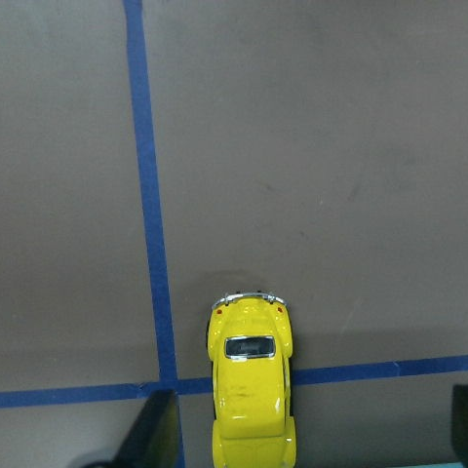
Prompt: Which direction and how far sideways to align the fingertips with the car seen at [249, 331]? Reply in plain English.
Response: Estimate: 1.1 inches left.

